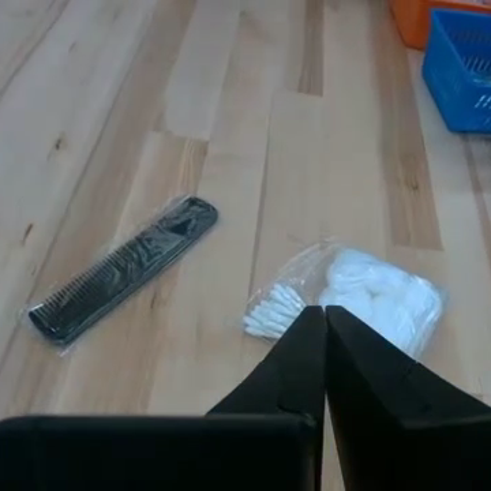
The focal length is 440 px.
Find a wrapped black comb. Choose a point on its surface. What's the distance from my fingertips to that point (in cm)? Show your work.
Where the fingertips would meet: at (330, 327), depth ≈ 11.0 cm
Wrapped black comb: at (123, 268), depth ≈ 26.3 cm
Forward = object depth - fingertip depth = 26.3 - 11.0 = 15.3 cm
Right of the fingertips ≈ -10.9 cm
Down from the fingertips ≈ -0.8 cm
Total distance = √(forward² + right² + down²) = √(15.3² + (-10.9)² + (-0.8)²) = 18.8 cm
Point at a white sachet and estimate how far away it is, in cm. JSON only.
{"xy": [375, 295], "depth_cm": 25.9}
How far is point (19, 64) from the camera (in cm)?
35.3
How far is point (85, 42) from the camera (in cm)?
38.3
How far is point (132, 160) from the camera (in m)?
0.315
